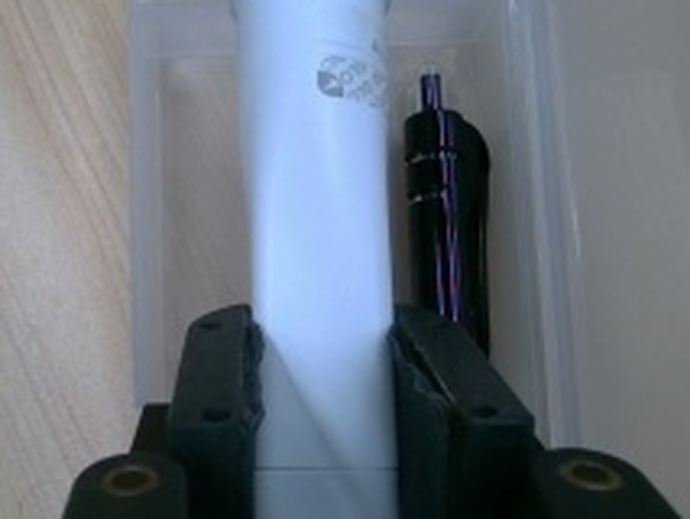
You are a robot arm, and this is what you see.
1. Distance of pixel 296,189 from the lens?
97 millimeters.
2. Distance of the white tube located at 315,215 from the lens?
96 millimeters.
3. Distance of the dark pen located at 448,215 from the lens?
140 millimeters.
